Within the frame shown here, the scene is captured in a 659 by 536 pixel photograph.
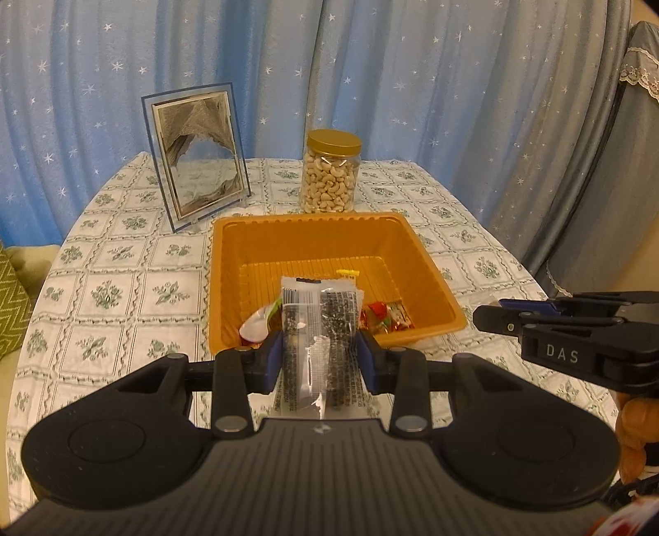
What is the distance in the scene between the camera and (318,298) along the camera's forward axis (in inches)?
6.22

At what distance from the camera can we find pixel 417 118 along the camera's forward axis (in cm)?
75.7

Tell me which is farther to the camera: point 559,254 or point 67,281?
point 559,254

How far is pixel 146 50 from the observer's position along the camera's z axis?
493mm

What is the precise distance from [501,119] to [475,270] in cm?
63.1

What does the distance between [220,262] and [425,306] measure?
0.253m

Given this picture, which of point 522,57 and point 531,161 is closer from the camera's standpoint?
point 522,57

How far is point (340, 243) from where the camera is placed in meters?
0.443

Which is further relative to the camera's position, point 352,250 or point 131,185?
point 131,185

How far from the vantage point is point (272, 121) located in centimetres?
67.7

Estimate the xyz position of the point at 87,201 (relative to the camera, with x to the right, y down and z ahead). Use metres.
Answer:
(-0.692, -0.174, 0.697)

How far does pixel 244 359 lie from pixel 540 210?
1.426 metres

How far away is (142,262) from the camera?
0.396m

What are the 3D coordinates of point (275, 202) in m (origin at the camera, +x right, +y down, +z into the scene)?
(-0.087, -0.109, 0.565)

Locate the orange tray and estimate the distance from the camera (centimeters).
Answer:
(428, 264), 37.6 centimeters

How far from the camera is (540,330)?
125mm

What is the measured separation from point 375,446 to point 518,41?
3.500 feet

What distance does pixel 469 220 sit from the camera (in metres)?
0.590
